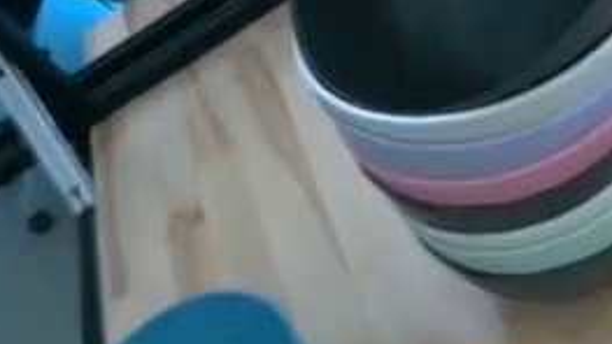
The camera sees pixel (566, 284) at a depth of 322 mm.
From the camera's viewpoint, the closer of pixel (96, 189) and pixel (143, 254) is pixel (143, 254).
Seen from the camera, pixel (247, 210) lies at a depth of 584 mm.
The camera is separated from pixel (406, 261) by 468 mm.
